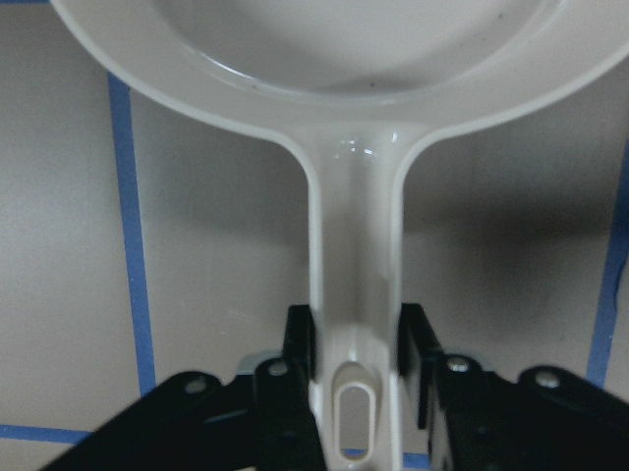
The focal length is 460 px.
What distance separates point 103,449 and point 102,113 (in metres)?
0.18

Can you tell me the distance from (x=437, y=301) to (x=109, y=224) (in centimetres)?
16.9

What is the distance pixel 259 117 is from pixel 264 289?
0.10 metres

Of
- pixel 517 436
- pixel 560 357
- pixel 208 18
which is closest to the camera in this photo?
pixel 517 436

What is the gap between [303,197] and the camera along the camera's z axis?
0.728 ft

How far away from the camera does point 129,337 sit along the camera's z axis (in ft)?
0.80

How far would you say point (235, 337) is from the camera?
24.0cm

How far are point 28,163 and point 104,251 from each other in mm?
57

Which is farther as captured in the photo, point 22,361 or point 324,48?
point 22,361

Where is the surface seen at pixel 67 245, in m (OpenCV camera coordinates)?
(-0.131, 0.006, 0.236)

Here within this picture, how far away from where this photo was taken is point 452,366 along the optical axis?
10.9 centimetres

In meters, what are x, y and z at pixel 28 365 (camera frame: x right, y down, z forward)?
(-0.163, 0.073, 0.253)

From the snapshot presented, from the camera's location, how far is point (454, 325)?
0.23 meters

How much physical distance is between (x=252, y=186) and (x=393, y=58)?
87 mm

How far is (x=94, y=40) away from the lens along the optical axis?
0.15 metres

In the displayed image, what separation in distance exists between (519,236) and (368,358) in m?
0.10

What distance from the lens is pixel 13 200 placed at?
9.15 inches

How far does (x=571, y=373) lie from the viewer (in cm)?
10.5

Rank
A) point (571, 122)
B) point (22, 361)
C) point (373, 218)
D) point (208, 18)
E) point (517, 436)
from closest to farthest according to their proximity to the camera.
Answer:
point (517, 436)
point (373, 218)
point (208, 18)
point (571, 122)
point (22, 361)

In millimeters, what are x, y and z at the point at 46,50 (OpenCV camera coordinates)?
(-130, -86, 215)

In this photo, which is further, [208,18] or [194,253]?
[194,253]

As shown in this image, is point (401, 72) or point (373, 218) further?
point (401, 72)

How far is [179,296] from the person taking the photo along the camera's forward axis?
0.780 ft
